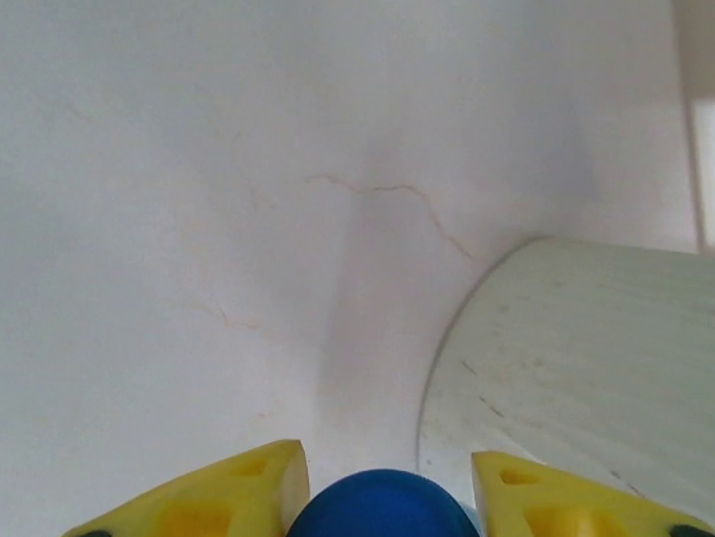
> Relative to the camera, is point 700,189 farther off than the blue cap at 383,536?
yes
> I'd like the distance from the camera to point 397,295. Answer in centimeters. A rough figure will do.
27 cm
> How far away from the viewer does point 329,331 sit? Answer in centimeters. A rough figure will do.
24 cm
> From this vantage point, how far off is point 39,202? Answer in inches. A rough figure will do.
6 in
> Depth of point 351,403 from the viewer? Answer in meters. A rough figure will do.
0.26 m
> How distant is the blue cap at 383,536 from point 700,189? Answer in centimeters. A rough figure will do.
57 cm
